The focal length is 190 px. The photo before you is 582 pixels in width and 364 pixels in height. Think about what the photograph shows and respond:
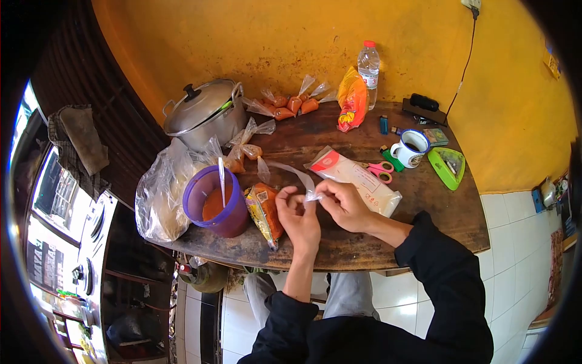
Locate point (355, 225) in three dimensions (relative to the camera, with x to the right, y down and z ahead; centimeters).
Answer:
(9.5, 6.8, 29.3)

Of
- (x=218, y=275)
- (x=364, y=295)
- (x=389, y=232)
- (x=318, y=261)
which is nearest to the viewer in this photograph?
(x=389, y=232)

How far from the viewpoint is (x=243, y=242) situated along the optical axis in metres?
0.38

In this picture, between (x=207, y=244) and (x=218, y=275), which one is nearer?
(x=207, y=244)

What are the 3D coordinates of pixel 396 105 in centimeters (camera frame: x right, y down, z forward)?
(33.5, -26.5, 53.0)

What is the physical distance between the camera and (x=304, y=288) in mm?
294

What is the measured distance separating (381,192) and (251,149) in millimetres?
326

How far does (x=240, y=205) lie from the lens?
35.8cm

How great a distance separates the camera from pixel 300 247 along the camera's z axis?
0.29m

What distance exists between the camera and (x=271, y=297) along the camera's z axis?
29.9 cm

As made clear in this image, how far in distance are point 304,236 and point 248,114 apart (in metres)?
0.42

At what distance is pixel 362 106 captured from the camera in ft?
1.48

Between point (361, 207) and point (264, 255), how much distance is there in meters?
0.21

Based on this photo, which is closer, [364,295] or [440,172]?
[440,172]

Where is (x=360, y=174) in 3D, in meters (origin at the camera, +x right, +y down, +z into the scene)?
(0.135, -0.020, 0.386)

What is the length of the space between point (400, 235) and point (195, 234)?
0.45 metres

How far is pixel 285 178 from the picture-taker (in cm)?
44.0

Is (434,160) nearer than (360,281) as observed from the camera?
Yes

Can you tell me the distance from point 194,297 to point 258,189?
1230 mm

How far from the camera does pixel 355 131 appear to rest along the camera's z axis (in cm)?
48.6

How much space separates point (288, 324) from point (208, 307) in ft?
5.48

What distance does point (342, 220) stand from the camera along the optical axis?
29.6 centimetres

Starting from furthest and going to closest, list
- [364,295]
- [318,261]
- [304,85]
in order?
[304,85] → [364,295] → [318,261]
